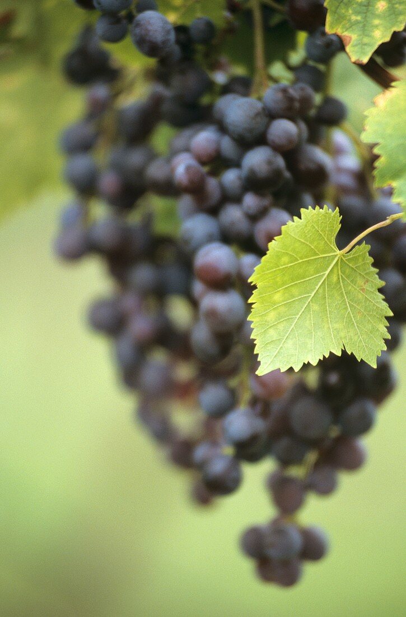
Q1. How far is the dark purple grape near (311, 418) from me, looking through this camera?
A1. 31 centimetres

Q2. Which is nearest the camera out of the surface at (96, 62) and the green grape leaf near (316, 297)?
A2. the green grape leaf near (316, 297)

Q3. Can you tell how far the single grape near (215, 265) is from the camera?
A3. 28 centimetres

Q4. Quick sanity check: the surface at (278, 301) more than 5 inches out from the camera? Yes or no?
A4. yes

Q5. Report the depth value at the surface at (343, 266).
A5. 26 centimetres

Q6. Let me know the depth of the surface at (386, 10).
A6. 26 centimetres

